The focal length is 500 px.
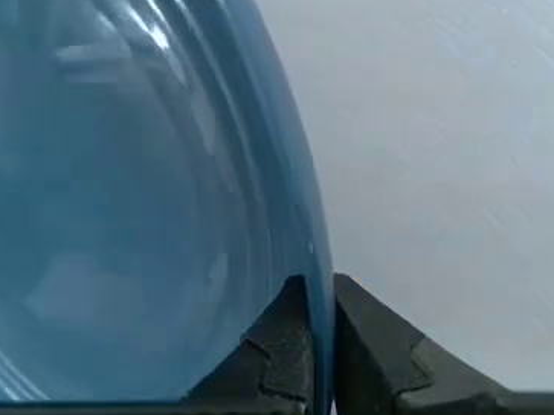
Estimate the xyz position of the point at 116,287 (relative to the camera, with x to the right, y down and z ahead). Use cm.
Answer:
(-4.9, 2.4, 15.0)

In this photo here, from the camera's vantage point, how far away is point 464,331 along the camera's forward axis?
12.5 cm

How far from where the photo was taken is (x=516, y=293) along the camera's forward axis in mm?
118

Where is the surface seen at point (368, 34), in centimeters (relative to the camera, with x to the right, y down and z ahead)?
(2.4, -4.6, 13.1)

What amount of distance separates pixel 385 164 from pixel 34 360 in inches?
5.33

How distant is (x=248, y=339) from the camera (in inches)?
2.89

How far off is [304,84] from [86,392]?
0.121 metres

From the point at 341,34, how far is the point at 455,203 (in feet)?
0.181

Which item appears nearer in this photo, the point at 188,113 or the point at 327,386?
the point at 327,386

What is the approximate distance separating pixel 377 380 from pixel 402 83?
86 mm

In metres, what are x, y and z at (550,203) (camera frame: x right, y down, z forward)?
(0.062, -0.001, 0.113)

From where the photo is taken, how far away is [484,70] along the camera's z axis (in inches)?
4.63

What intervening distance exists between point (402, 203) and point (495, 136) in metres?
0.028

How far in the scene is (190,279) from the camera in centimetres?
13.8

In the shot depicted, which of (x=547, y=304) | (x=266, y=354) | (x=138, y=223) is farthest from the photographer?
(x=138, y=223)

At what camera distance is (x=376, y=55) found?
0.131 meters

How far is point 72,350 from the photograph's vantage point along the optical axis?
0.162m

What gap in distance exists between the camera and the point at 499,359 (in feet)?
0.397

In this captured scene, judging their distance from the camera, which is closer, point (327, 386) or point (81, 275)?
point (327, 386)

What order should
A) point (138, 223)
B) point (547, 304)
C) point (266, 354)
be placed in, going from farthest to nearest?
point (138, 223), point (547, 304), point (266, 354)

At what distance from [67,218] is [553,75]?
0.137 meters

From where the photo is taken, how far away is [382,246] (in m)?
0.134

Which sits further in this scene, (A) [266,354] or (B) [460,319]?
(B) [460,319]
